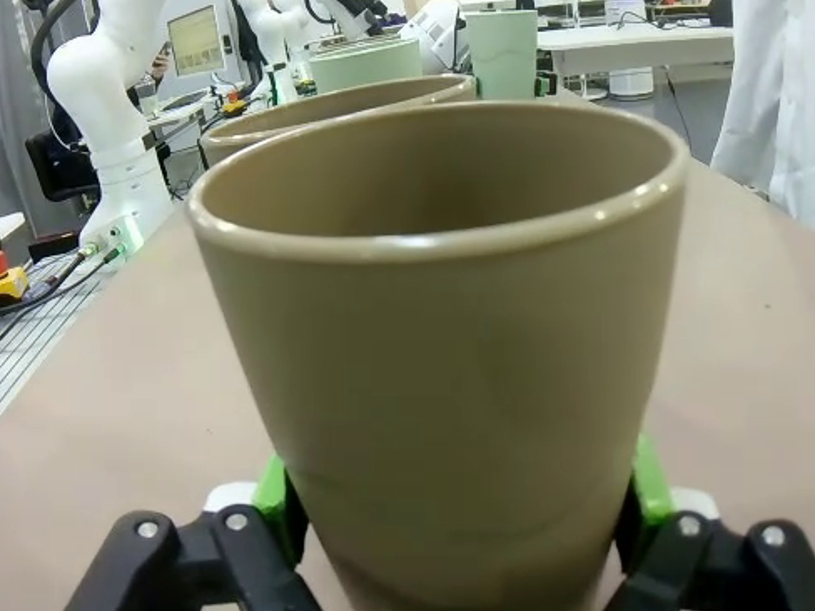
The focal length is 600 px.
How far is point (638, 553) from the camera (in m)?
0.097
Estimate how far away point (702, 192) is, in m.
0.492
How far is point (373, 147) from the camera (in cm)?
12.5
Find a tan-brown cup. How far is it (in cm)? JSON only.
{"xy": [441, 277], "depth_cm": 6.1}
